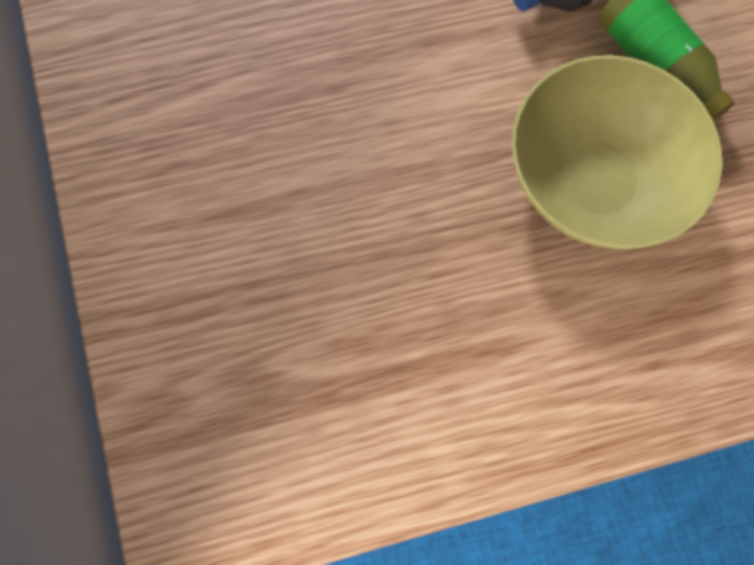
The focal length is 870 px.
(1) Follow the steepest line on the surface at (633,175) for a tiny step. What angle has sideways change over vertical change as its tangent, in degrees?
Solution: Approximately 86 degrees
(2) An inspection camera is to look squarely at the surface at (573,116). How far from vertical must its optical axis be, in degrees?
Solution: Approximately 42 degrees
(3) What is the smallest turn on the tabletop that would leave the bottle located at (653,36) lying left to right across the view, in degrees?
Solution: Approximately 56 degrees
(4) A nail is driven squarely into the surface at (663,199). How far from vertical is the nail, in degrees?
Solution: Approximately 43 degrees
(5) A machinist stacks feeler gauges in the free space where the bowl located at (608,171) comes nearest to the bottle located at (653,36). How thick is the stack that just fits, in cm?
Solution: Approximately 1.4 cm
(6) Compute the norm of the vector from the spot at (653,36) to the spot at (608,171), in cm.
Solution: Approximately 12.0 cm
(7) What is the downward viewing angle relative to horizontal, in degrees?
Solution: Approximately 73 degrees
